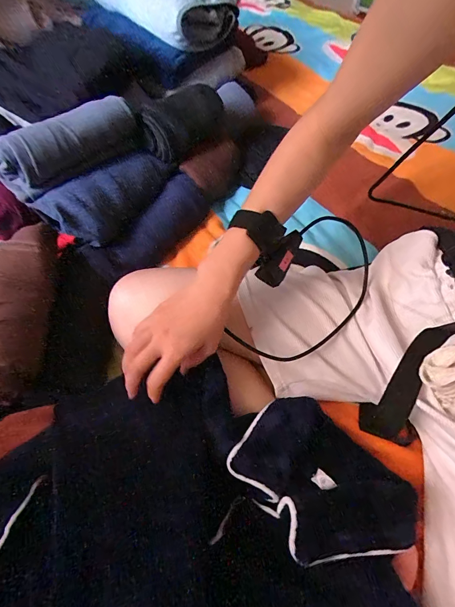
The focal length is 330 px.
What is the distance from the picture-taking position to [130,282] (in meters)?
0.472

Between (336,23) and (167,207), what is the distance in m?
1.037

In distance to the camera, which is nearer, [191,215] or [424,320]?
[424,320]

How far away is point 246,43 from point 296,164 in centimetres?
110.7

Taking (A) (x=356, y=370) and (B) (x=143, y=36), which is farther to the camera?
(B) (x=143, y=36)

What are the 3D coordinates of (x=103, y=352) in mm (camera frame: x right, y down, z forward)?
(-177, 70, 464)

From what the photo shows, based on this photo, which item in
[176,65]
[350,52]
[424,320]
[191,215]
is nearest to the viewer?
[350,52]

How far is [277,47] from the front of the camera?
1089mm

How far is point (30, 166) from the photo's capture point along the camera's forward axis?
0.481m

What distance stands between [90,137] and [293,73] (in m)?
0.831

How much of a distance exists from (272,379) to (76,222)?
36.4 cm

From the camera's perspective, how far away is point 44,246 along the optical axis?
1.516ft

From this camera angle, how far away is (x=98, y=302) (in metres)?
0.483

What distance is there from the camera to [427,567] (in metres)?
0.347

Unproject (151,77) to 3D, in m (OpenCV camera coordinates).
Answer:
(-0.170, -0.503, 0.725)

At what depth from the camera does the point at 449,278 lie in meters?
0.358

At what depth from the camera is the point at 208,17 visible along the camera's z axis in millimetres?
652

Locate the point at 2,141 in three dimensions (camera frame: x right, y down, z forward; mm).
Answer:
(-305, -220, 442)

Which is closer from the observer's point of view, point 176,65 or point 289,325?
point 289,325

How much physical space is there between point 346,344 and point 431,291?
119 mm

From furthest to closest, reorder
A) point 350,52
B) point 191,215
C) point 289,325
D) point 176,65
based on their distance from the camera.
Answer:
point 176,65 > point 191,215 > point 289,325 > point 350,52

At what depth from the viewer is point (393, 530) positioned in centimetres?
34.6

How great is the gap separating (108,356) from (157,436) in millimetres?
132
